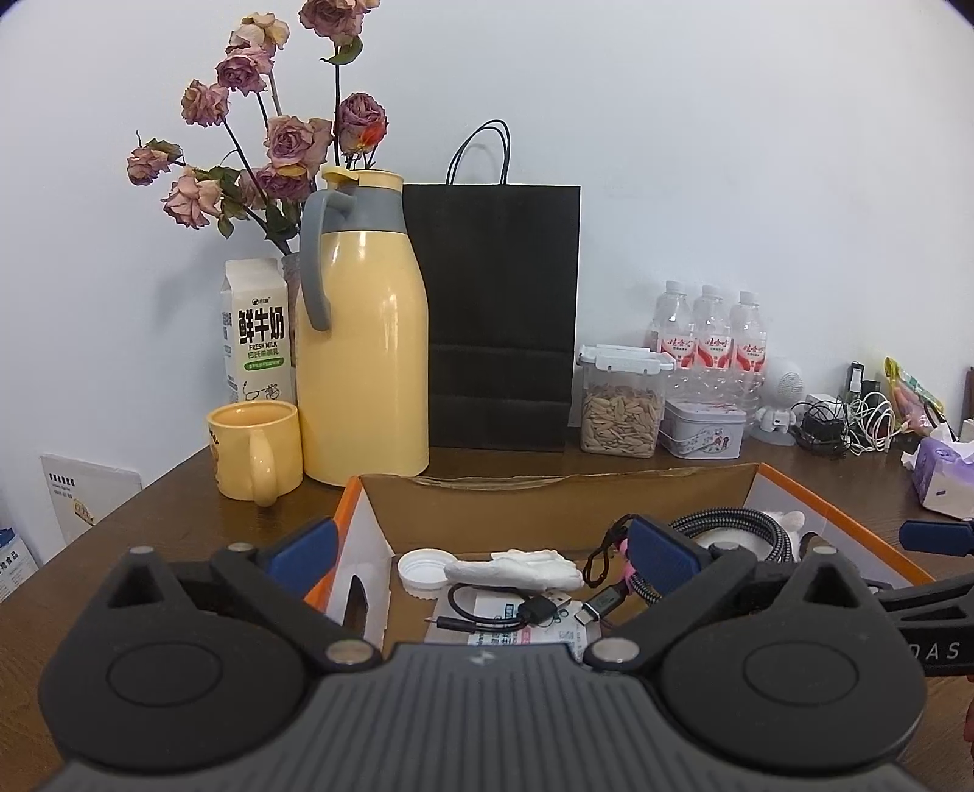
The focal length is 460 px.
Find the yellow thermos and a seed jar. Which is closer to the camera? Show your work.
Yellow thermos: pixel (363, 342), depth ~ 40.4 cm
Seed jar: pixel (621, 403), depth ~ 53.2 cm
Compare the depths: 40.4 < 53.2
Closer: yellow thermos
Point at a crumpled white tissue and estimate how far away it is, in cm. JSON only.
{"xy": [512, 564], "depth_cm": 20.4}
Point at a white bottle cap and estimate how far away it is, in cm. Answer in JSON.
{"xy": [427, 568], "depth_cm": 28.6}
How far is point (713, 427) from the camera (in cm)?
53.4
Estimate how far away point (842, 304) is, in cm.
60.6
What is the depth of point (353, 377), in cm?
41.0
